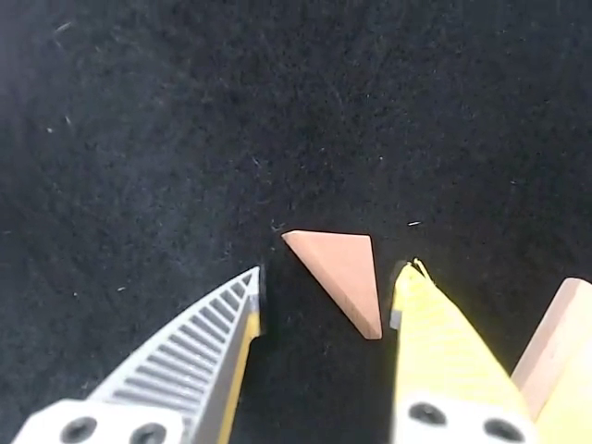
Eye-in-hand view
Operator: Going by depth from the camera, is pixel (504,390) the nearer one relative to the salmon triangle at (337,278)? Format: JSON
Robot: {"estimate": true}
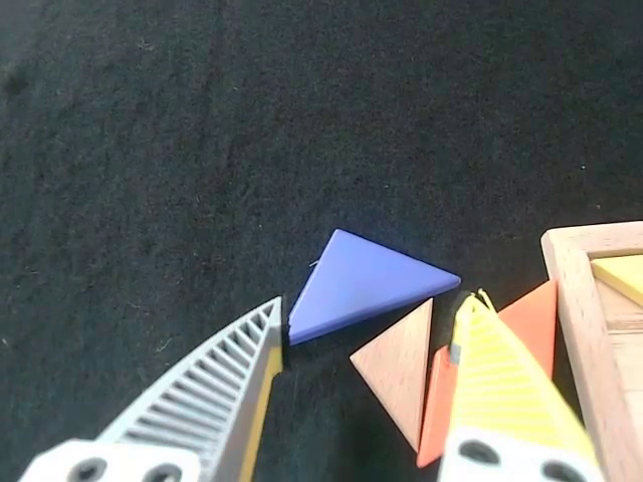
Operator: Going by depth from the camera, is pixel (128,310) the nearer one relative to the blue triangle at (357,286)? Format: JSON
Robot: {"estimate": false}
